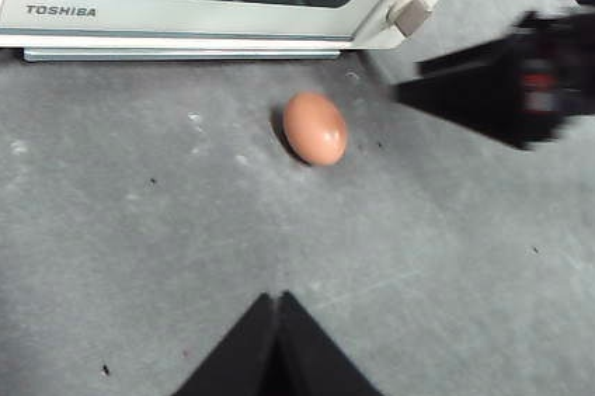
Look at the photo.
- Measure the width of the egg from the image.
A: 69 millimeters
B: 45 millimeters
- B: 45 millimeters
